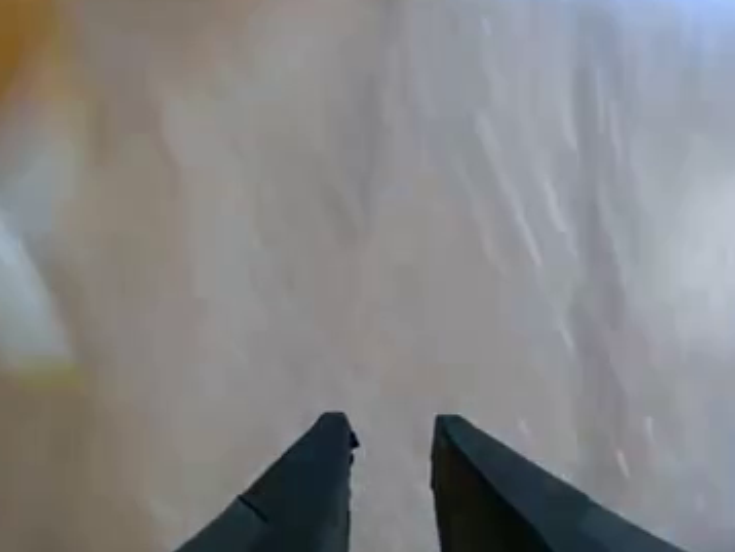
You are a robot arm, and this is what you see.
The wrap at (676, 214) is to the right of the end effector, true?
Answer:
yep
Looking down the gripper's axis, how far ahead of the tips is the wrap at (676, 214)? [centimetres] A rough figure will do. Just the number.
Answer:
16
